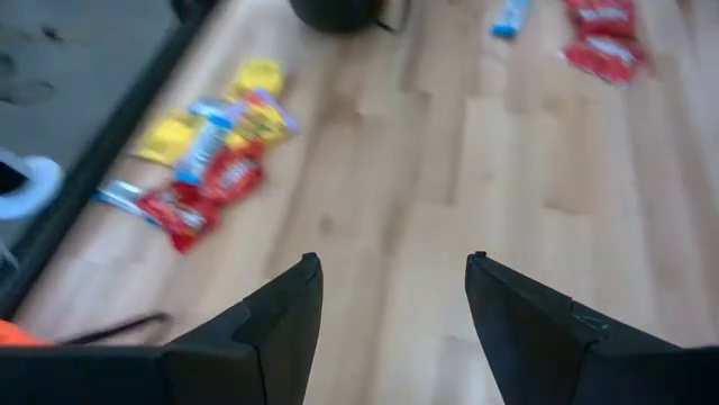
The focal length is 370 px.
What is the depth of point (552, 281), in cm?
33.0
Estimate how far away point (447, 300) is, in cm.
33.0
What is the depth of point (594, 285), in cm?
32.5
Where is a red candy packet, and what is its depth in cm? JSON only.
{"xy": [610, 56], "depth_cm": 44.6}
